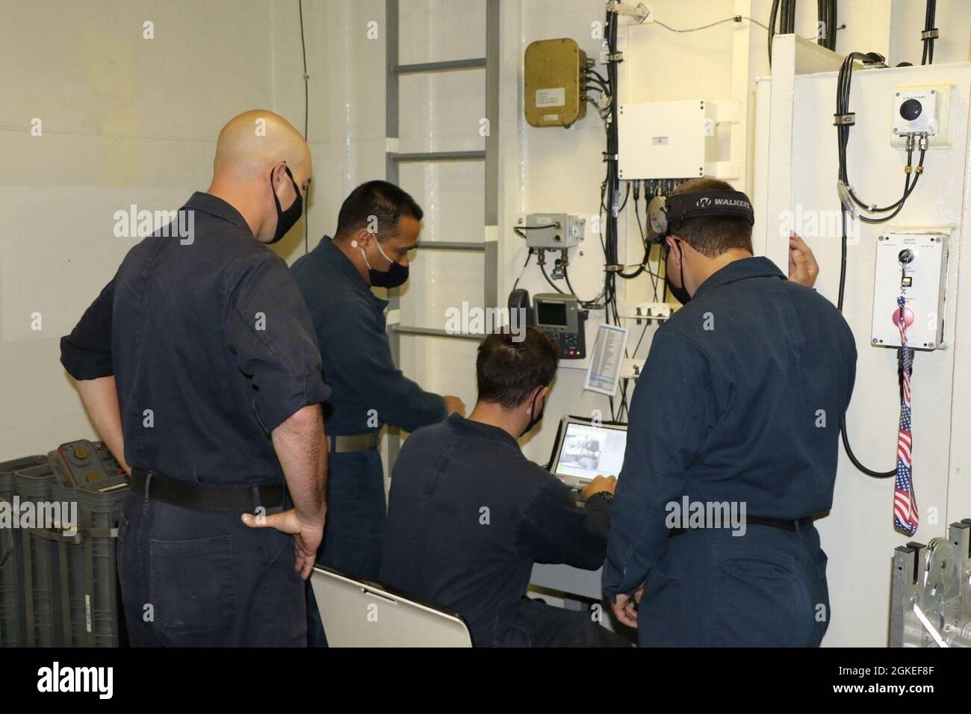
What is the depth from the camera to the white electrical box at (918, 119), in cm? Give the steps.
Edge pixels: (930, 85), (930, 146)
Actual span across the view ≈ 15.5 cm
Span in the image = 146 − 85 = 61 px
Focal length ≈ 940 px
Depth = focal length × actual span / span in the image = 940 × 15.5 / 61 = 238.9 cm
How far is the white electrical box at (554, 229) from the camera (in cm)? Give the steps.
Edge pixels: (515, 227), (584, 227)
Actual span across the view ≈ 29.6 cm
Span in the image = 584 − 515 = 69 px
Depth = focal length × actual span / span in the image = 940 × 29.6 / 69 = 403.2 cm
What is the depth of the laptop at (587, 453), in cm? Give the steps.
Edge pixels: (551, 454), (624, 454)
Actual span across the view ≈ 27.8 cm
Span in the image = 624 − 551 = 73 px
Depth = focal length × actual span / span in the image = 940 × 27.8 / 73 = 358.0 cm
